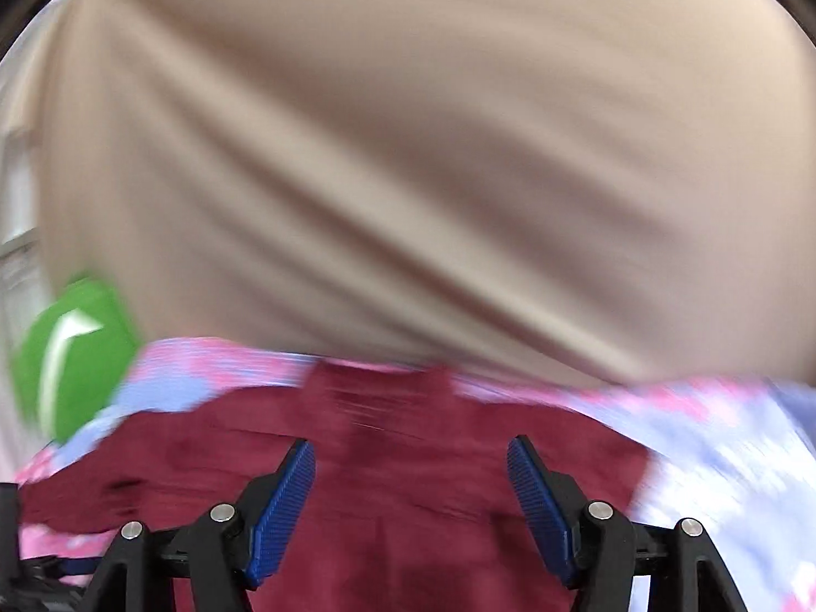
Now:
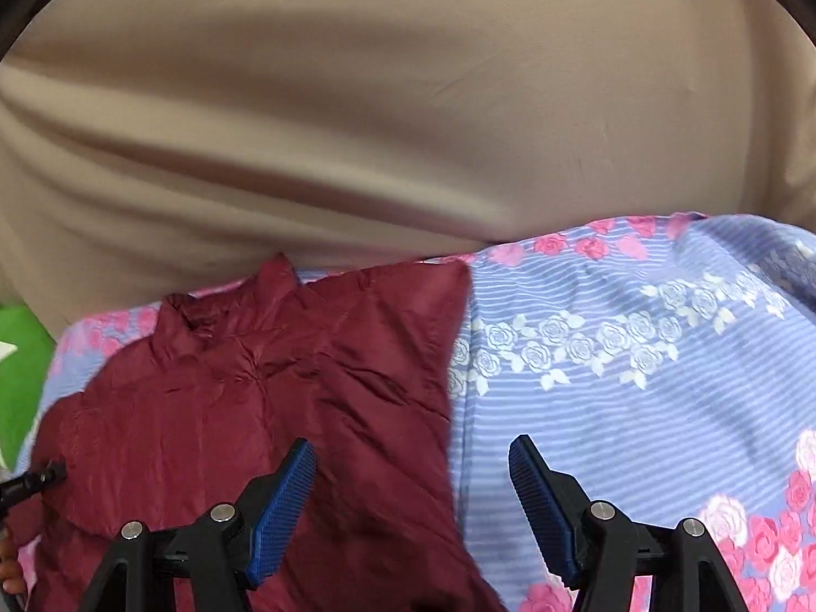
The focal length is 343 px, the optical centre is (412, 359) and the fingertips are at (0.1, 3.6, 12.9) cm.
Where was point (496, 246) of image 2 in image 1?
[618, 390]
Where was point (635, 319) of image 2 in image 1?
[709, 472]
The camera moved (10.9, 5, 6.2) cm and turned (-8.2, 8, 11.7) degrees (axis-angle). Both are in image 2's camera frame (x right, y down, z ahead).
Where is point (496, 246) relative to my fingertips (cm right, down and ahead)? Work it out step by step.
Same point in image 1: (618, 390)
Lens distortion: too large to triangulate
Depth by eye: about 31.8 cm
Right of the camera: about 8.2 cm
Down from the camera: about -11.1 cm
Offset = (right, down, depth) - fingertips = (8.2, -11.1, 31.8) - (0.1, 3.6, 12.9) = (8.1, -14.7, 18.9) cm
Between the fingers? no
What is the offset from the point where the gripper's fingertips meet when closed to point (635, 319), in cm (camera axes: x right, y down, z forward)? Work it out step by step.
Same point in image 1: (709, 472)
Lens distortion: too large to triangulate
Depth by eye: about 22.8 cm
Right of the camera: about 17.6 cm
Down from the camera: about -3.1 cm
Offset = (right, down, depth) - fingertips = (17.6, -3.1, 22.8) - (0.1, 3.6, 12.9) = (17.5, -6.7, 9.9) cm
Between the fingers? no
